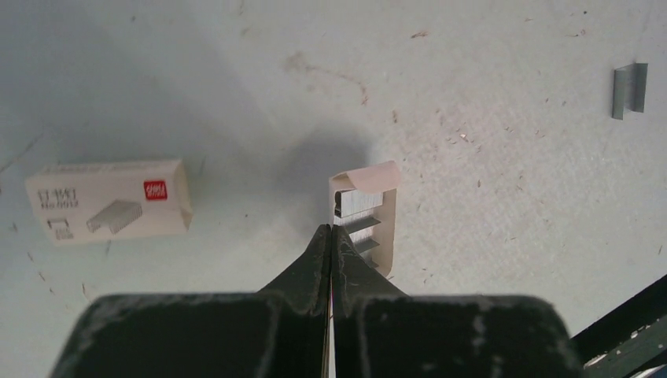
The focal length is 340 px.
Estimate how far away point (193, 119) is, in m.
0.147
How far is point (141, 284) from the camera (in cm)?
17.1
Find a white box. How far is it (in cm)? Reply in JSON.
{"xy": [101, 202], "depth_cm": 13.4}
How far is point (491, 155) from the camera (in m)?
0.179
